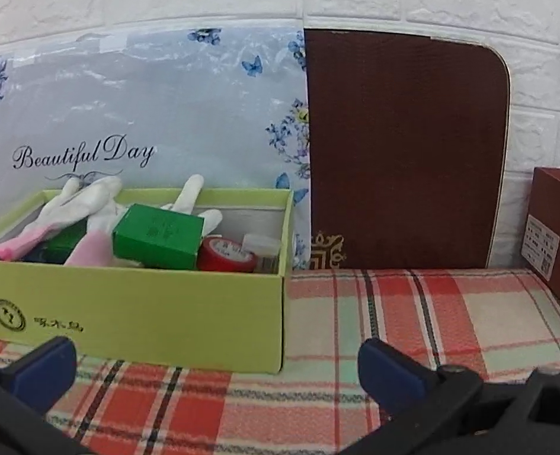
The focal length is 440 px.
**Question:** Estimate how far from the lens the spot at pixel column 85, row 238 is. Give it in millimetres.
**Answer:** 325

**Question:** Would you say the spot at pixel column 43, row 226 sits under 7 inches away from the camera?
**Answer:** No.

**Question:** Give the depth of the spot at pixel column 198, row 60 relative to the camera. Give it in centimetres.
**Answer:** 39.0

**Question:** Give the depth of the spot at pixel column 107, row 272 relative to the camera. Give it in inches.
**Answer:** 11.2

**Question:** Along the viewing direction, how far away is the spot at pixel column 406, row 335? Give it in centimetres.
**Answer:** 35.2

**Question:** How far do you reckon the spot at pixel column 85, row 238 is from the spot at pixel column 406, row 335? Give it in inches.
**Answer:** 10.8

